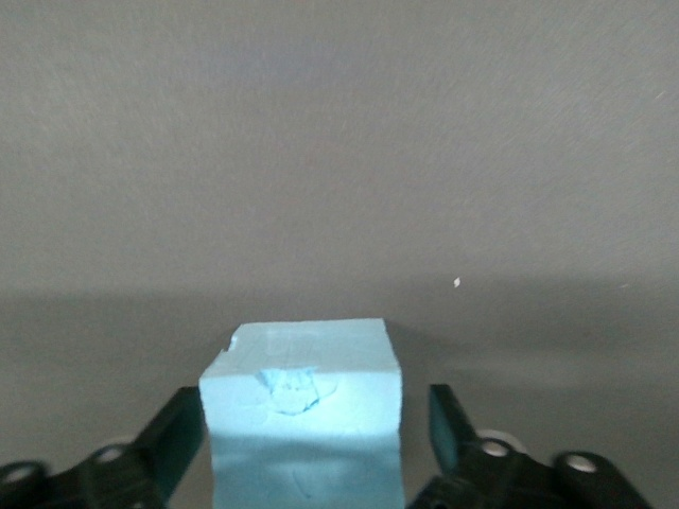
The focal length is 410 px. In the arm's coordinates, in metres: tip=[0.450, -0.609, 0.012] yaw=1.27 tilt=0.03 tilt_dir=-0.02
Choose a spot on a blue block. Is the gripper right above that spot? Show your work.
Blue block: pixel (303, 398)
Spot straight below the gripper: (317, 414)
Gap right in the picture ≈ -0.001 m
Gap up in the picture ≈ 0.023 m
Picture right, in the arm's axes = (cos(yaw), sin(yaw)) = (cos(1.27), sin(1.27)) = (0.296, 0.955)
Picture up, in the arm's axes = (-sin(yaw), cos(yaw)) = (-0.955, 0.296)
Move = gap right × picture right + gap up × picture up = -0.001 × (0.296, 0.955) + 0.023 × (-0.955, 0.296) = (-0.022, 0.006) m
New position = tip + move = (0.450, -0.609) + (-0.022, 0.006) = (0.428, -0.603) m
Length of the move = √((-0.022)² + 0.006²) = 0.023 m
Lined up (within 0.02 m)? 0.023 ≥ 0.02, so no
